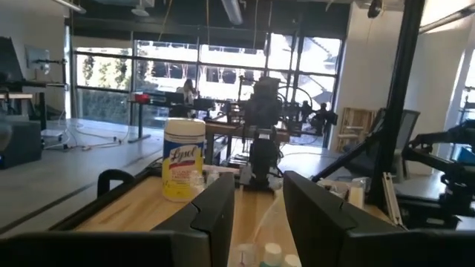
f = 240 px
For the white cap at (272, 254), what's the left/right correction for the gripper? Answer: right: 3.4 cm
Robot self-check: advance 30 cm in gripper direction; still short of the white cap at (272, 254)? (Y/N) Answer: N
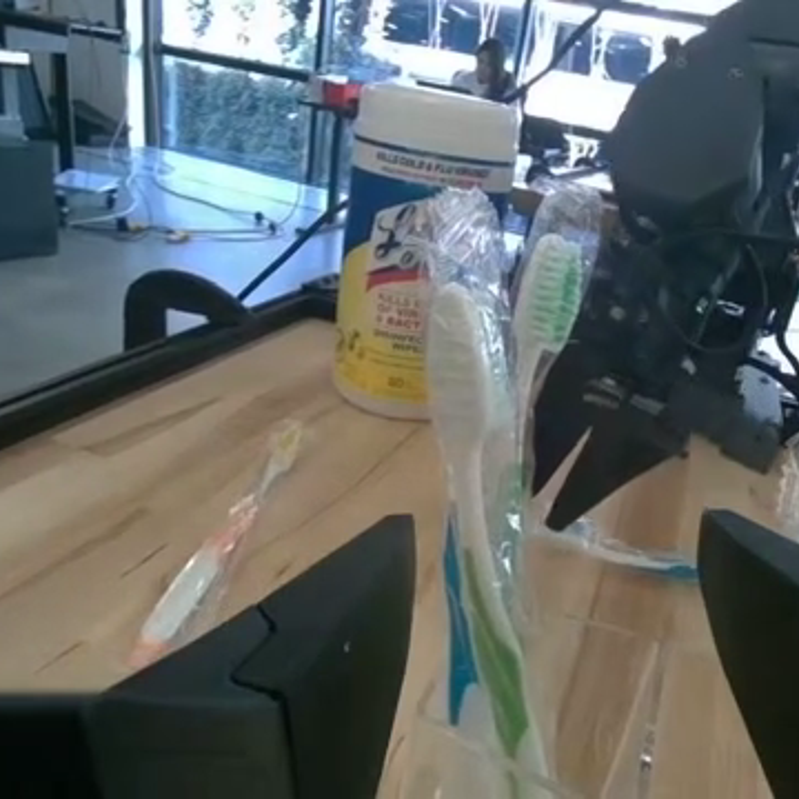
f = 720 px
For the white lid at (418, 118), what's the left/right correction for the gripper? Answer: left: 6.0 cm
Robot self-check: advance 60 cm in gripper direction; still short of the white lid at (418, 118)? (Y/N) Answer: N
